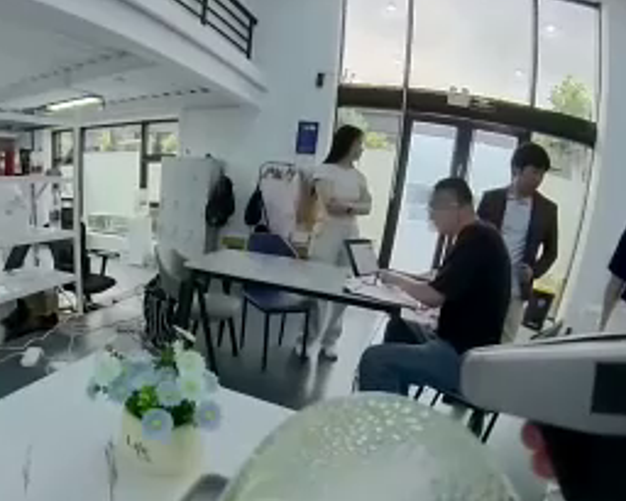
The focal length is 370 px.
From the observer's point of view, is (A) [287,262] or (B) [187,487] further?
(A) [287,262]

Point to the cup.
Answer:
(382, 480)

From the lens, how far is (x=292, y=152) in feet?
17.793

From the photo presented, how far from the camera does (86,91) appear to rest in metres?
4.970

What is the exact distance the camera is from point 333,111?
17.292 feet

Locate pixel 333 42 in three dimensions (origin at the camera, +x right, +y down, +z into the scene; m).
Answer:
(0.395, -2.892, 5.166)

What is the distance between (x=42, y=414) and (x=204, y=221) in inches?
200.99

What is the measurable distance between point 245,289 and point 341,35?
4273mm

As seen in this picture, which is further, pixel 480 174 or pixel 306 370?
pixel 480 174

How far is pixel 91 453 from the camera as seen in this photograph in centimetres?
39.9

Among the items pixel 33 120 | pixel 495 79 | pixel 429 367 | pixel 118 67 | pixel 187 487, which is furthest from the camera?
pixel 495 79

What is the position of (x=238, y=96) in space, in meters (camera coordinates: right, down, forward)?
(-0.893, -2.061, 4.827)

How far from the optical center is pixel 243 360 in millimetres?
2434

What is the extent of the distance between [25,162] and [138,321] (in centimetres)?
154.4

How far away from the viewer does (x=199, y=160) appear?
5279 millimetres

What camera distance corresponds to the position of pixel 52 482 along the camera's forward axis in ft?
1.065

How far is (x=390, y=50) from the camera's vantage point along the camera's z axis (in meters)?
5.172

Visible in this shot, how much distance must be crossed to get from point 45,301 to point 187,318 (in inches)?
62.06
